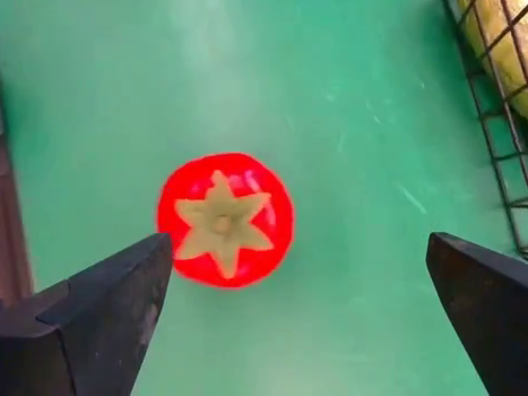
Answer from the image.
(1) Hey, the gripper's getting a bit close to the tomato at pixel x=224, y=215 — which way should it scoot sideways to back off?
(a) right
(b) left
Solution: (a) right
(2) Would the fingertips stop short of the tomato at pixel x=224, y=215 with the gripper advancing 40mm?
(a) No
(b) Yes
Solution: (b) Yes
